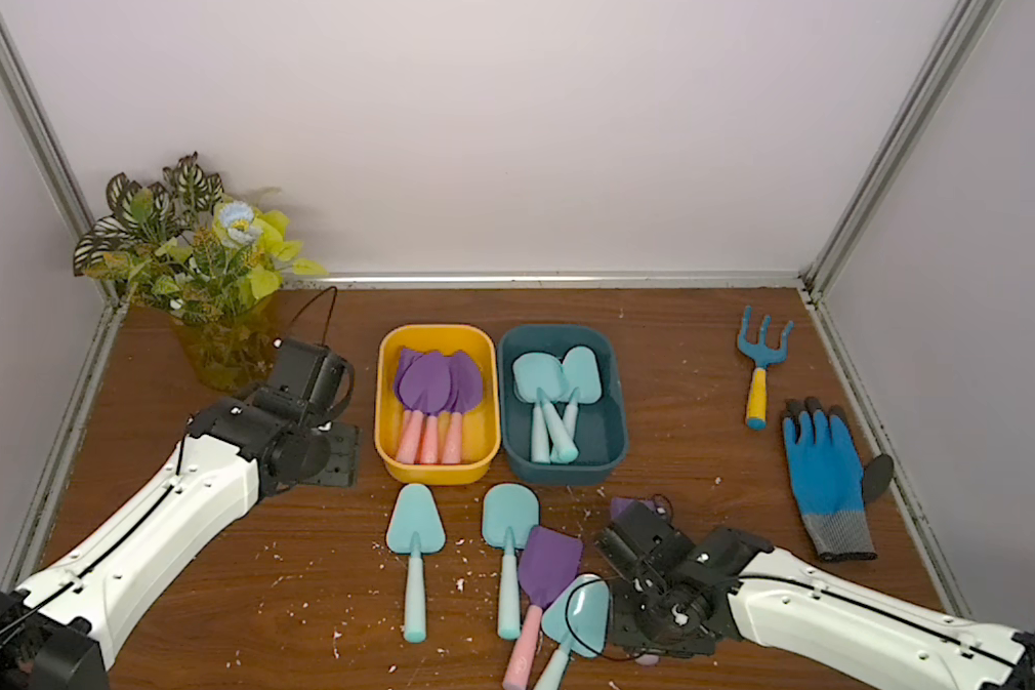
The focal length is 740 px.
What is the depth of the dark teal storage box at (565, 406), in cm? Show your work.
Real size ≈ 23.9 cm
Edge pixels: (565, 324), (565, 487)
Size in the image = 487 − 324 = 163 px
Distance from the camera = focal length × real size / size in the image = 740 × 23.9 / 163 = 108.5 cm
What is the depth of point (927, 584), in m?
0.910
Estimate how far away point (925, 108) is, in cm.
97.6
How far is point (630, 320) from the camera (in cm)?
118.5
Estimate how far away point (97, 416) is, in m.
1.092
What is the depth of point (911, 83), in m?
0.982
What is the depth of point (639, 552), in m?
0.673
